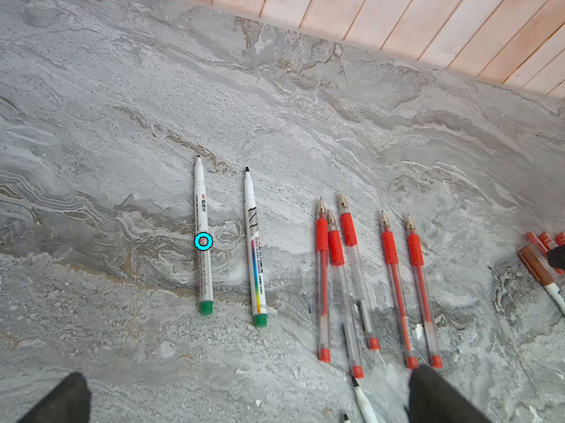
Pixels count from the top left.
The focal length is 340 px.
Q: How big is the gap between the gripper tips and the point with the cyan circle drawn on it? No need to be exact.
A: about 7 in
